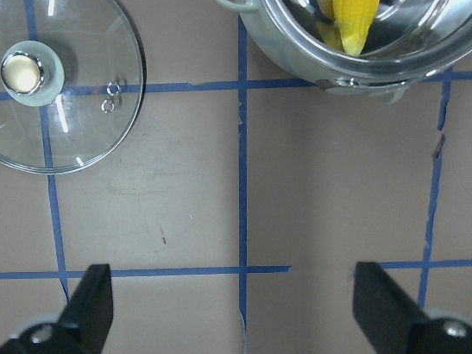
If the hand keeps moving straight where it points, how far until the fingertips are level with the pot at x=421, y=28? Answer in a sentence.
Depth-wise, along the approach, the pot at x=421, y=28 lies in front of the fingers by 10.2 inches.
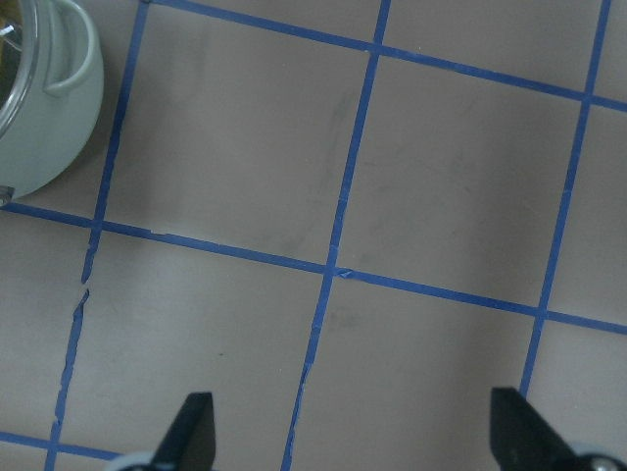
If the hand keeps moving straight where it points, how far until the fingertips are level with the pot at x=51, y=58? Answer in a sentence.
Depth-wise, along the approach, the pot at x=51, y=58 lies in front of the fingers by 7.8 inches.
